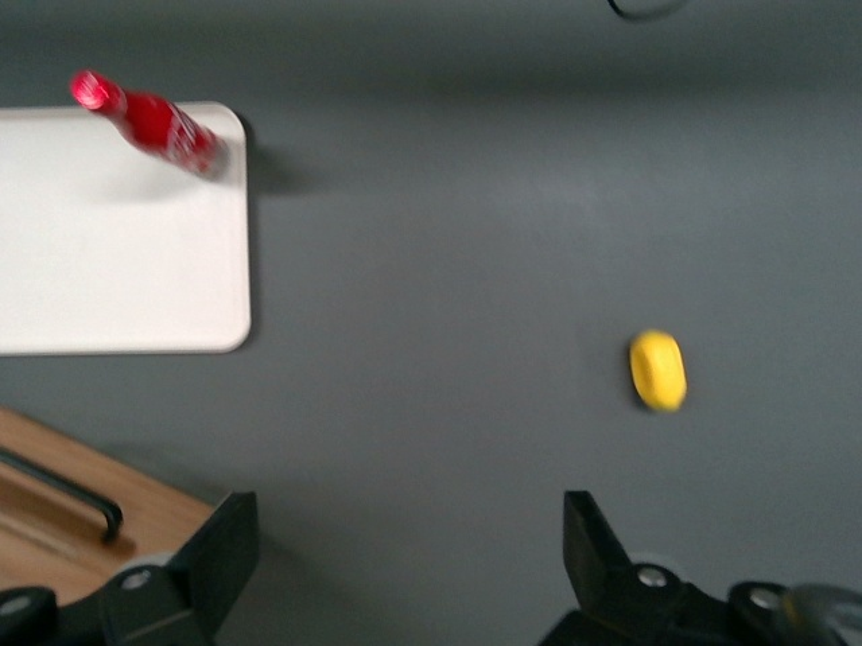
Where along the depth axis is the coke bottle, counting from the camera? In cm, please. 44.7 cm
What's the depth to the cream tray? In cm, please. 57.4 cm
Could you tell me how far apart the cream tray located at column 109, row 257 and the coke bottle located at column 152, row 121 really are? In cm, please. 20.1 cm
need width of the coke bottle
In cm, please. 4.8 cm
